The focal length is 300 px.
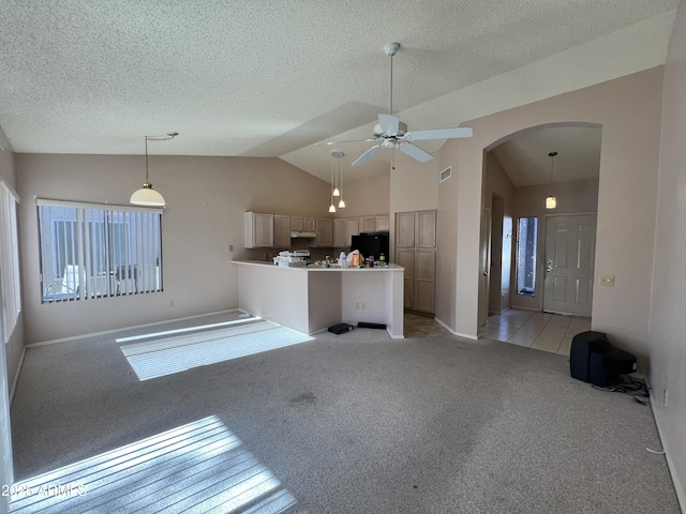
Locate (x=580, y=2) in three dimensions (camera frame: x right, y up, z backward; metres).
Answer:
(1.80, 1.93, -2.24)

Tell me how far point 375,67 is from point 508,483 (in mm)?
3450

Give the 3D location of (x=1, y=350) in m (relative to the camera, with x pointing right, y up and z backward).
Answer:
(-1.83, -0.50, -1.59)

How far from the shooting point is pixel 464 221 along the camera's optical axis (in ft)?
14.3

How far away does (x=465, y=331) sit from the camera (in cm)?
445

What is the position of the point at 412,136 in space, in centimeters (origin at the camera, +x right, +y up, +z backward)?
(63, 110, -270)

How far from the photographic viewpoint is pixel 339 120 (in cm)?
433

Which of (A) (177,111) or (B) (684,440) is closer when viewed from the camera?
(B) (684,440)

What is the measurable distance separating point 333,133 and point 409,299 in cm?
358

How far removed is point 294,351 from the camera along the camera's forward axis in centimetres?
386

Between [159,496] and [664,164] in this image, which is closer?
[159,496]

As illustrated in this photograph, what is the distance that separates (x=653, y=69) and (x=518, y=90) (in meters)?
1.16

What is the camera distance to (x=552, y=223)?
6000mm

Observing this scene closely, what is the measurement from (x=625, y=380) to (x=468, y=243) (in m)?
2.23

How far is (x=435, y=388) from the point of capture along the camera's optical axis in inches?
113

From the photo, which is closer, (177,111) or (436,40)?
(436,40)

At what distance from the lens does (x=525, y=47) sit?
2.80 metres

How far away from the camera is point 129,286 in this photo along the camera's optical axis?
494 centimetres

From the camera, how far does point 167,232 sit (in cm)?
534

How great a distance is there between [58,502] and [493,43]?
14.9 ft

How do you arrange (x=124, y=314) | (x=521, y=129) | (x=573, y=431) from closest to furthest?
(x=573, y=431) < (x=521, y=129) < (x=124, y=314)

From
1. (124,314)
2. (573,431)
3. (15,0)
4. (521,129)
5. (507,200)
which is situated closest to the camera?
(15,0)

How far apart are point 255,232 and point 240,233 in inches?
13.0
